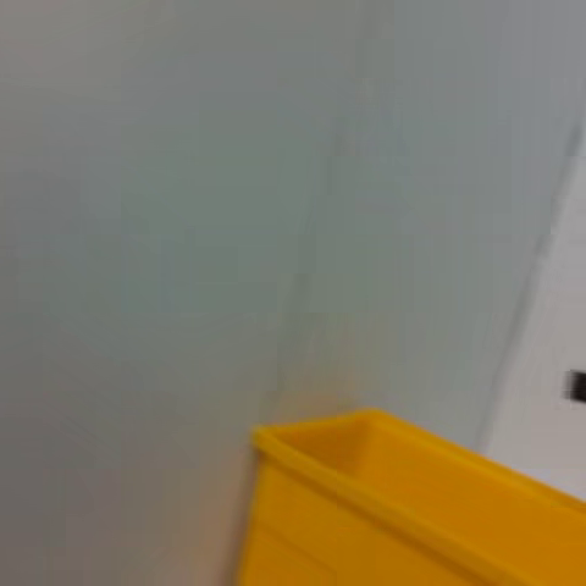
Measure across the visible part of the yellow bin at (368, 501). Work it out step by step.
Actual size ≈ 20.0 cm
Edges: (255, 498), (573, 498)
Apparent size = 573 - 255 = 318 px
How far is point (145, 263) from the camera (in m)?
0.364
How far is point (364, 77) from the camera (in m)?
0.444
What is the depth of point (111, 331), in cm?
36.1
